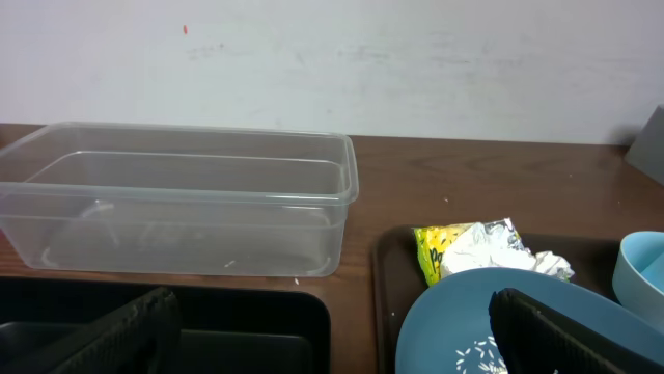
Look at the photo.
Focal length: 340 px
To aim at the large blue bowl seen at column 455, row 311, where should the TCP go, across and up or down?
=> right: 9.6 centimetres; down: 13.0 centimetres
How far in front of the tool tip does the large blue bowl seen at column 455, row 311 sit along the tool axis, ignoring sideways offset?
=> approx. 12.3 centimetres
